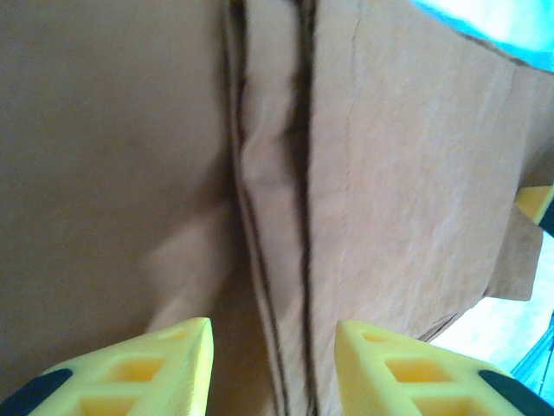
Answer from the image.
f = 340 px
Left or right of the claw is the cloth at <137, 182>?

Easy: left.

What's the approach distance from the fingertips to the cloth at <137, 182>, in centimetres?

The cloth at <137, 182> is 1.9 cm ahead.

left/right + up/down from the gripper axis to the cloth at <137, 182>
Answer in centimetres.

You'd move 3.8 cm to the left and 3.8 cm up.

